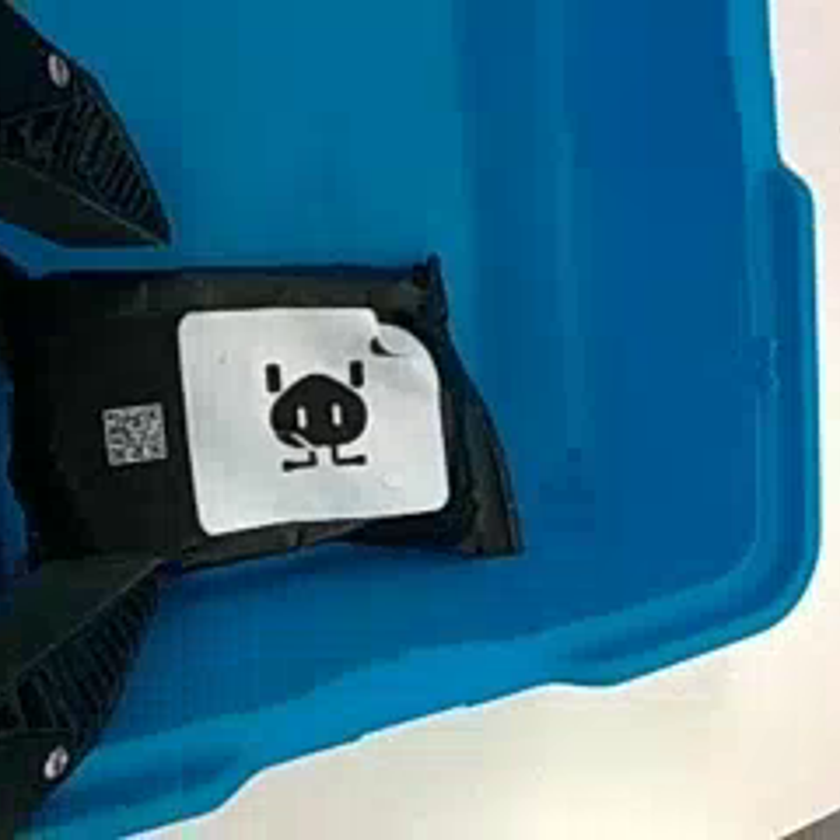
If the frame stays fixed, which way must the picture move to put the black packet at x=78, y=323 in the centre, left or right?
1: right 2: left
1

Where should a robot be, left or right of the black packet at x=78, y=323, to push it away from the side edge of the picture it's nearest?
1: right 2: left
2

